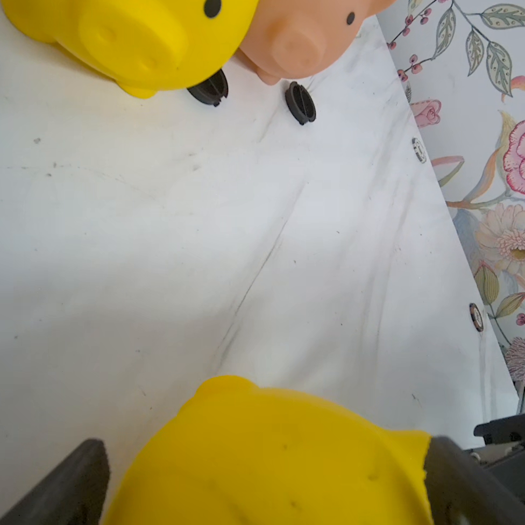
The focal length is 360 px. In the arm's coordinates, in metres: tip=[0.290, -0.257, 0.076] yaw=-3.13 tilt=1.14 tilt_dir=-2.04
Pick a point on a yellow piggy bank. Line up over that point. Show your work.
Yellow piggy bank: pixel (148, 9)
Spot straight below the gripper: (267, 460)
Gap right in the image ≈ -0.053 m
Gap up in the image ≈ 0.126 m
Image right, in the arm's axes = (cos(yaw), sin(yaw)) = (cos(-3.13), sin(-3.13)) = (-1.000, -0.012)
Image up, in the arm's axes = (-sin(yaw), cos(yaw)) = (0.012, -1.000)
Move = gap right × image right + gap up × image up = -0.053 × (-1.000, -0.012) + 0.126 × (0.012, -1.000) = (0.055, -0.125) m
Goal = tip + move = (0.290, -0.257) + (0.055, -0.125) = (0.345, -0.382) m
Length of the move = √(0.055² + (-0.125)²) = 0.137 m
Lined up to begin with (within 0.02 m)? 0.137 ≥ 0.02, so no
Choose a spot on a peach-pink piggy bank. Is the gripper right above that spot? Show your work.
Peach-pink piggy bank: pixel (305, 25)
Spot straight below the gripper: (267, 460)
Gap right in the image ≈ 0.035 m
Gap up in the image ≈ 0.215 m
Image right, in the arm's axes = (cos(yaw), sin(yaw)) = (cos(-3.13), sin(-3.13)) = (-1.000, -0.012)
Image up, in the arm's axes = (-sin(yaw), cos(yaw)) = (0.012, -1.000)
Move = gap right × image right + gap up × image up = 0.035 × (-1.000, -0.012) + 0.215 × (0.012, -1.000) = (-0.032, -0.215) m
Goal = tip + move = (0.290, -0.257) + (-0.032, -0.215) = (0.258, -0.472) m
Length of the move = √((-0.032)² + (-0.215)²) = 0.217 m
Lined up (within 0.02 m)? 0.217 ≥ 0.02, so no
